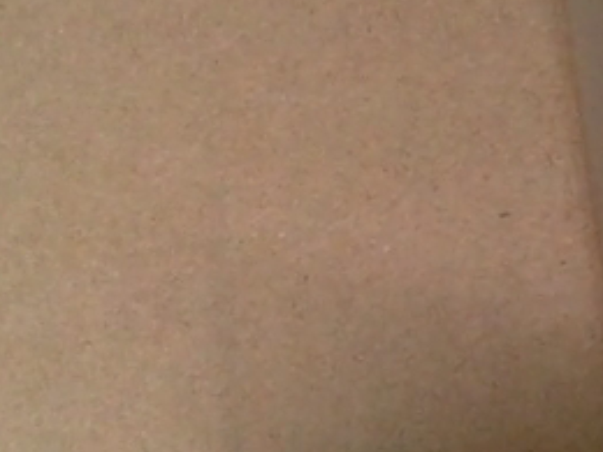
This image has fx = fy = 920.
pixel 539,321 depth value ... 3.4 inches
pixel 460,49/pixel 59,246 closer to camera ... Pixel 460,49
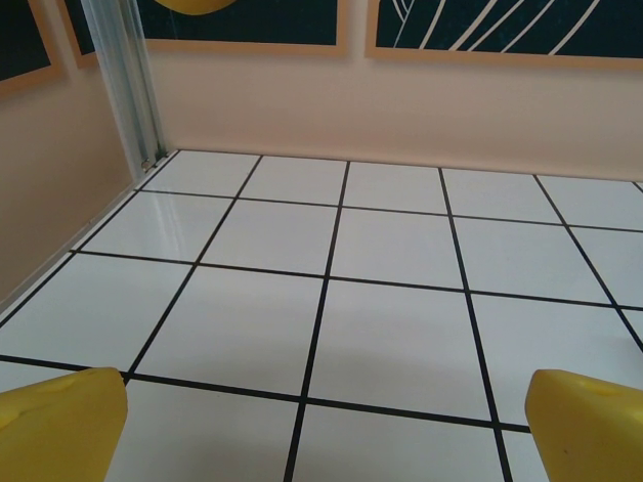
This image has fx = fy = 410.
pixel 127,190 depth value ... 15.9 inches
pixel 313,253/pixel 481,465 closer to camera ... Pixel 481,465
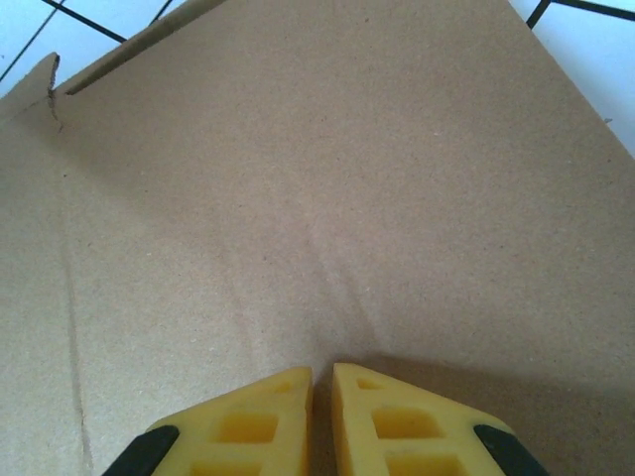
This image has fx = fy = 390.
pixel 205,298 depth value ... 5.5 inches
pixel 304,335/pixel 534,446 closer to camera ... Pixel 534,446
